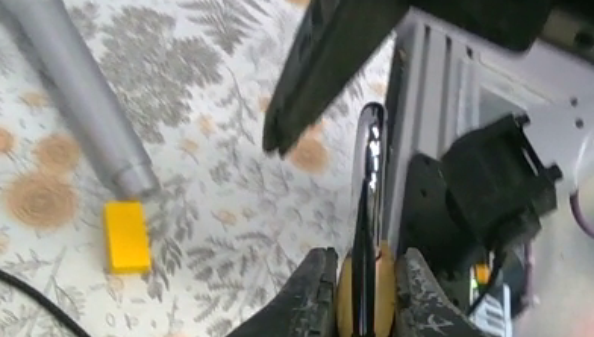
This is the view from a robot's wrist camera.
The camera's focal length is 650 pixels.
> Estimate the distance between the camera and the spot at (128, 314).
~44.1 cm
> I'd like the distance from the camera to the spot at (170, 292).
~46.0 cm
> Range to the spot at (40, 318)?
~42.0 cm
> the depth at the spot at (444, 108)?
~69.7 cm
